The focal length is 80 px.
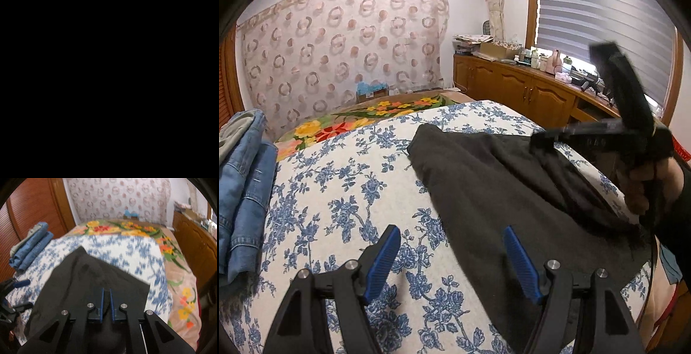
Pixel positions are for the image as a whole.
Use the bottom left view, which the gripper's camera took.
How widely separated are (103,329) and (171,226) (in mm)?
2227

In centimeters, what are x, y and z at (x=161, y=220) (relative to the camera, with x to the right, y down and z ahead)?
(122.0, -104.9, 131.6)

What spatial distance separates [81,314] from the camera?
0.208 ft

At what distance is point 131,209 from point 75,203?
1385mm

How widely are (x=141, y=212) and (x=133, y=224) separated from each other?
0.83 m

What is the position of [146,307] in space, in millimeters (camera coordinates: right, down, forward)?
(67, 67, 117)

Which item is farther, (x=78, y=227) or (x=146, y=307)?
(x=78, y=227)

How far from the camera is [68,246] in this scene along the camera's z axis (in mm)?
285

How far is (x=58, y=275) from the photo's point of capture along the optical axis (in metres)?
0.17

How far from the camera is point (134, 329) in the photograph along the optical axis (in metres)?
0.05

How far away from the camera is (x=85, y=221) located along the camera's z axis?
1.96 m

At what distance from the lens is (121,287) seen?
0.495 feet

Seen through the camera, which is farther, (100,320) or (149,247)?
(149,247)

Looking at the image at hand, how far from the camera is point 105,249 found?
0.23 m

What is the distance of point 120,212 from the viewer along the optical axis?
1584 mm

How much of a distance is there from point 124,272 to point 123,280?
1.7cm
